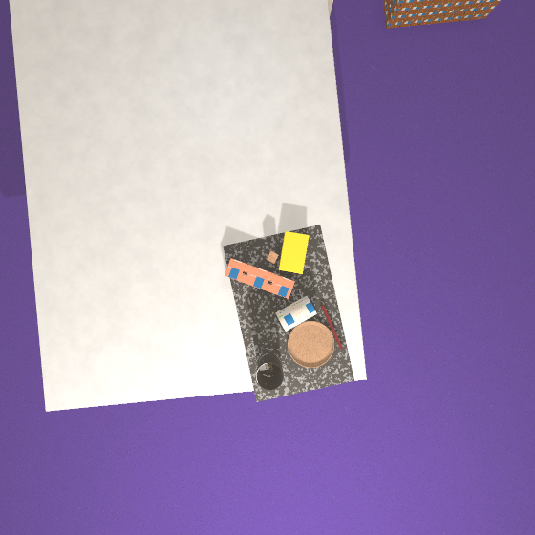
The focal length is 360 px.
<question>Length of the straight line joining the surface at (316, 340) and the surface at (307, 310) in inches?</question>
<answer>5</answer>
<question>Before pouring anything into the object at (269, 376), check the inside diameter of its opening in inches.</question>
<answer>3</answer>
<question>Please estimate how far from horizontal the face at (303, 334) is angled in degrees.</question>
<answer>0</answer>
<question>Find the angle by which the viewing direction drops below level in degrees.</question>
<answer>89</answer>
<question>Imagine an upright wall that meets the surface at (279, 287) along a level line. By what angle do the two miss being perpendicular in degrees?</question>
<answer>0</answer>
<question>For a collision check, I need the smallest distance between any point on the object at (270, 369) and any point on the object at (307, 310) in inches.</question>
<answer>3</answer>
